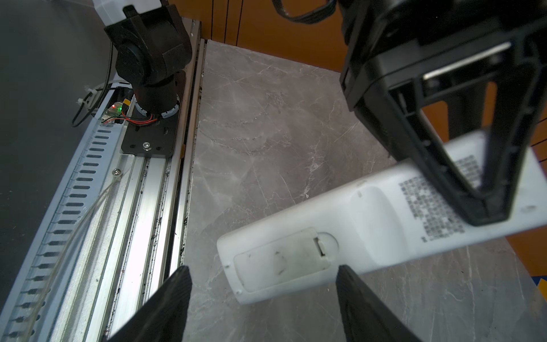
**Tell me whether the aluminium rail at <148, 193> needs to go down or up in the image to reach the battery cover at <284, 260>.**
down

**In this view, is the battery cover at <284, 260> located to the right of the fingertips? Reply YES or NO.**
YES

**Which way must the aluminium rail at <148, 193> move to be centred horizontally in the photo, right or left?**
right

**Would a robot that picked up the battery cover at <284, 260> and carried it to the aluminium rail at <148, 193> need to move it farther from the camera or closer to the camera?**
farther

